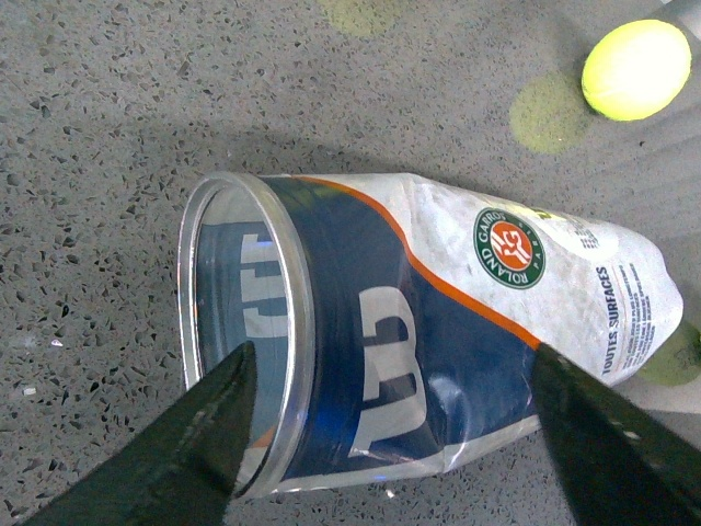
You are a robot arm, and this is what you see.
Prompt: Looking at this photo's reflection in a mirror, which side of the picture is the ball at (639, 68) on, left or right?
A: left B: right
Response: A: left

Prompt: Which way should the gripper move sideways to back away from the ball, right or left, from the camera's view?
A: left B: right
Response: A: left

